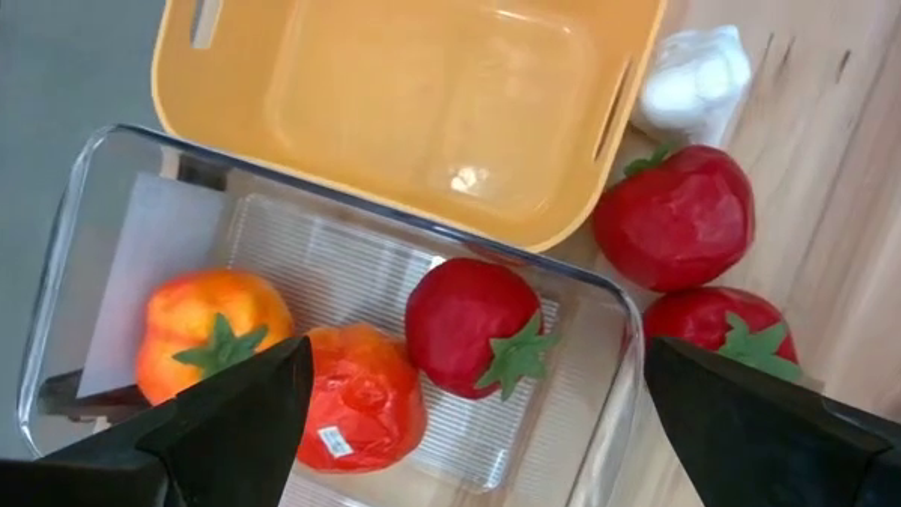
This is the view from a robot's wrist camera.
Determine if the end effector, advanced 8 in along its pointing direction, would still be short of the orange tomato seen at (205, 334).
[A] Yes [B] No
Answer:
B
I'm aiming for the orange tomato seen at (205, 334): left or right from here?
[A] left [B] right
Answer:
A
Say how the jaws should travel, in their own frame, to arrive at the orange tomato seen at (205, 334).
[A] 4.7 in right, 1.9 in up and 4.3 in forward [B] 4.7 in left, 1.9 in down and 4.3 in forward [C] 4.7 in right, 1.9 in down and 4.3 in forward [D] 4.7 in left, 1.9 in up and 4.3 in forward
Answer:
B
